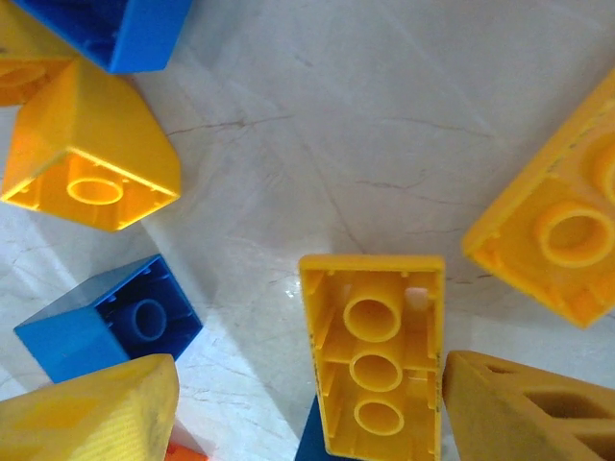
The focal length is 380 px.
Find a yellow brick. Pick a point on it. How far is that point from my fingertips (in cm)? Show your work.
Where the fingertips would meet: at (309, 374), depth ≈ 9.3 cm
Yellow brick: at (373, 351), depth ≈ 9.0 cm
Ahead = object depth − fingertip depth = 9.0 − 9.3 = -0.3 cm
Right of the fingertips ≈ 1.5 cm
Down from the fingertips ≈ -0.7 cm
Total distance = √(ahead² + right² + down²) = √((-0.3)² + 1.5² + (-0.7)²) = 1.7 cm
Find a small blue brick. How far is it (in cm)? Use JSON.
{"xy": [108, 327], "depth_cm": 10.4}
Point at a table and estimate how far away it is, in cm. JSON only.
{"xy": [317, 125], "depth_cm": 9.6}
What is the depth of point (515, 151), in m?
0.085
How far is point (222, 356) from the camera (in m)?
0.140
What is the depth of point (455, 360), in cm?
8.7
